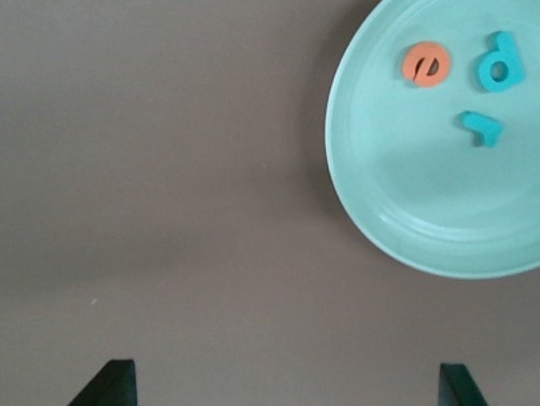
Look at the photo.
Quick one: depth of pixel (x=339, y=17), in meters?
0.282
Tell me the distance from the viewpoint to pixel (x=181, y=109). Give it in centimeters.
31.0
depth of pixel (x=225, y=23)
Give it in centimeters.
28.7
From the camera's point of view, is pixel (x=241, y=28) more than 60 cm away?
no
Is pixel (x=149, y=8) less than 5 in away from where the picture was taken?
no
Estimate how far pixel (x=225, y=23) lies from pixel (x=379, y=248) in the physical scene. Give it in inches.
6.8
